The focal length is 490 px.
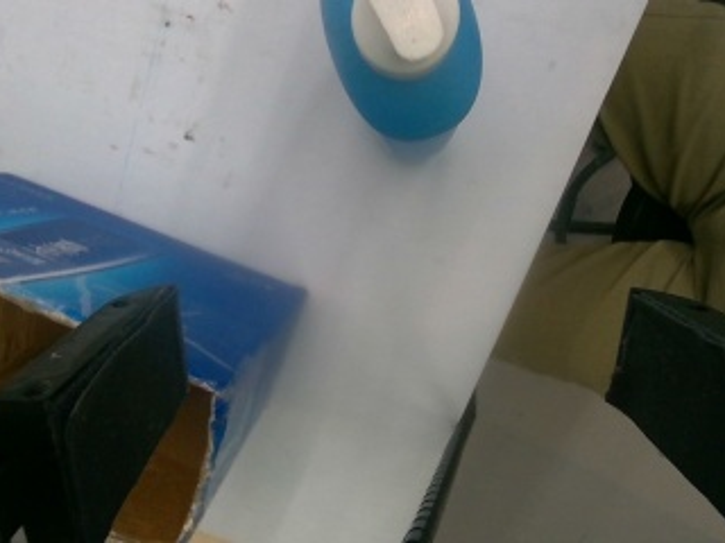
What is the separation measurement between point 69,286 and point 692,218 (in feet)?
1.828

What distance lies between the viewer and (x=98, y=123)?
0.349m

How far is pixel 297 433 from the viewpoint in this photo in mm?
384

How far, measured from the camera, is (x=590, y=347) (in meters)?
0.488

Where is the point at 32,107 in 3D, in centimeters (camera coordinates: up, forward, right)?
(12.1, 35.0, -24.3)

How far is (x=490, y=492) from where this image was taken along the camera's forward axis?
42.83 inches

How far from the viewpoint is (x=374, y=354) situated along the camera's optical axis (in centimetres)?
36.8

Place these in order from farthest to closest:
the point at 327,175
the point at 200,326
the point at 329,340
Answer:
1. the point at 329,340
2. the point at 327,175
3. the point at 200,326

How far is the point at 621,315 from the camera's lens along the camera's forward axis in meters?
0.480

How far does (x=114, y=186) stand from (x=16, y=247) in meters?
0.129

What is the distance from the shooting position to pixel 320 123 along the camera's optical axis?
0.339 metres

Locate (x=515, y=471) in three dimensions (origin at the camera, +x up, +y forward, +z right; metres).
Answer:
(-0.436, 1.075, 0.332)

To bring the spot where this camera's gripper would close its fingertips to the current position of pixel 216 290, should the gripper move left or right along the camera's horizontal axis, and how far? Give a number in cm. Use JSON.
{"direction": "left", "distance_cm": 9.5}

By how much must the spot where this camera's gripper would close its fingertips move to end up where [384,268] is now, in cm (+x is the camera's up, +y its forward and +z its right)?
(0.9, 24.2, 0.8)

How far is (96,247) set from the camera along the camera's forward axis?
0.282 metres

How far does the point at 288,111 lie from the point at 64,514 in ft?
1.022

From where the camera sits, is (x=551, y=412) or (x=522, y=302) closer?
(x=522, y=302)

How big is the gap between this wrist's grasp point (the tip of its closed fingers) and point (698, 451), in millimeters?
61

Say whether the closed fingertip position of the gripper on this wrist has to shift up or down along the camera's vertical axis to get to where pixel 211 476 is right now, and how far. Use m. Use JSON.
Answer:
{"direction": "down", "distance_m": 0.086}

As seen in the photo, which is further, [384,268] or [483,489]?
[483,489]

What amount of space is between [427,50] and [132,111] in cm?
28.0

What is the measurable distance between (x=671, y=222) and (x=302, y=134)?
43.9cm

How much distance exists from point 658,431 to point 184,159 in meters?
0.337

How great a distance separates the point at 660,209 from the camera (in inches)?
21.64

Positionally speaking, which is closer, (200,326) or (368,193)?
(200,326)

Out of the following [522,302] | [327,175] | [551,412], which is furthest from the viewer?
[551,412]

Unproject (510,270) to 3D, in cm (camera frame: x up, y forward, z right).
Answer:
(0.1, 35.0, 10.5)
